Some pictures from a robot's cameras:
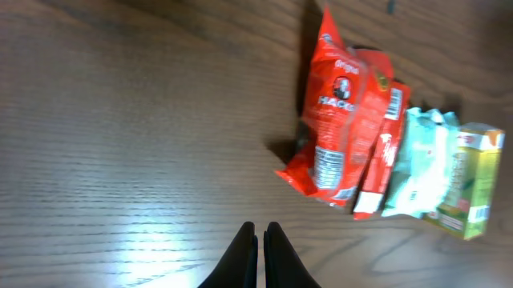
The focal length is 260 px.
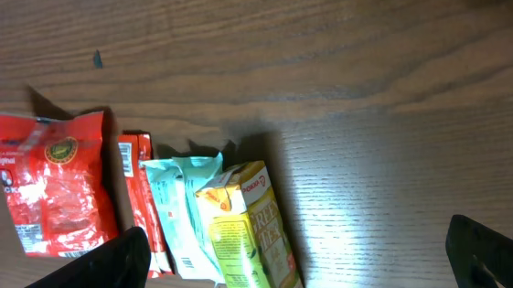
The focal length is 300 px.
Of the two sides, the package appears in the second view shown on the left.
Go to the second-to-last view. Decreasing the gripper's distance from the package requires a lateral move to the right.
